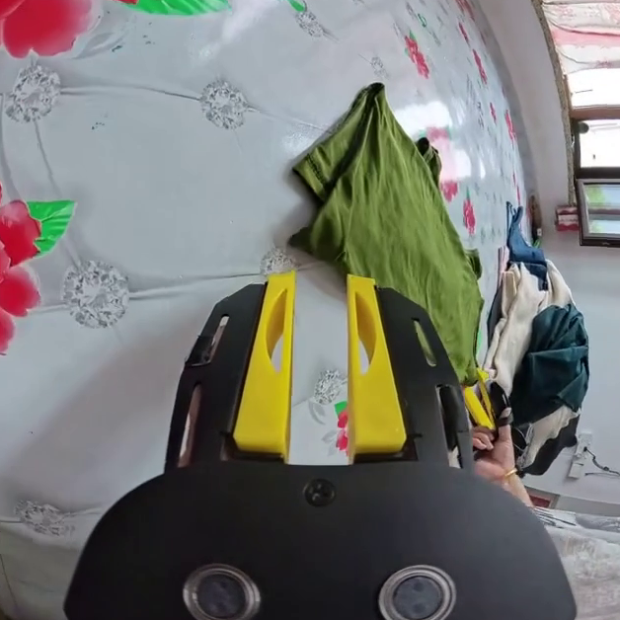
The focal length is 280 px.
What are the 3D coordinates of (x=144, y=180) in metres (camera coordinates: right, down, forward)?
(-0.090, -0.066, 0.123)

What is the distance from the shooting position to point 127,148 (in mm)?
113

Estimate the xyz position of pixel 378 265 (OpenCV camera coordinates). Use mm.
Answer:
(67, -43, 263)

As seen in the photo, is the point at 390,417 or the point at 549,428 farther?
the point at 549,428

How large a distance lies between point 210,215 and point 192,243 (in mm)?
20

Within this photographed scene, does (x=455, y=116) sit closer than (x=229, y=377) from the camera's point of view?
No

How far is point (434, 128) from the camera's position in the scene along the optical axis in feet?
1.16

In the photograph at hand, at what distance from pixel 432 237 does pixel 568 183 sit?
82.79 inches

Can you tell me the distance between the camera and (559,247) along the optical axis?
64.98 inches

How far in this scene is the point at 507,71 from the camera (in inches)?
36.38

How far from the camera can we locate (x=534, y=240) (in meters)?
1.78

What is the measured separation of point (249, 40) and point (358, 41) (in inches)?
6.37

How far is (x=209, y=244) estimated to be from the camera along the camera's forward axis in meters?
0.16

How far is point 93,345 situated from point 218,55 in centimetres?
19.2

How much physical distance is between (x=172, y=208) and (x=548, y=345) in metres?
1.00

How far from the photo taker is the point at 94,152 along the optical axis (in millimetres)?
102

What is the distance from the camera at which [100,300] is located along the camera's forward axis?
11.9cm

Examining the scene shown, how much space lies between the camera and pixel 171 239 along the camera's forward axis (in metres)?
0.14

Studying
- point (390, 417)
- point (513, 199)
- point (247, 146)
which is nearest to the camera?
point (390, 417)

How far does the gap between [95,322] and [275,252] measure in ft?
0.40

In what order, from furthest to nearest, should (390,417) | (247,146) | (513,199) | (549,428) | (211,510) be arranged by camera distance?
1. (513,199)
2. (549,428)
3. (247,146)
4. (390,417)
5. (211,510)

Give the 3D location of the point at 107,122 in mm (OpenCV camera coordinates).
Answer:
(-109, -93, 101)
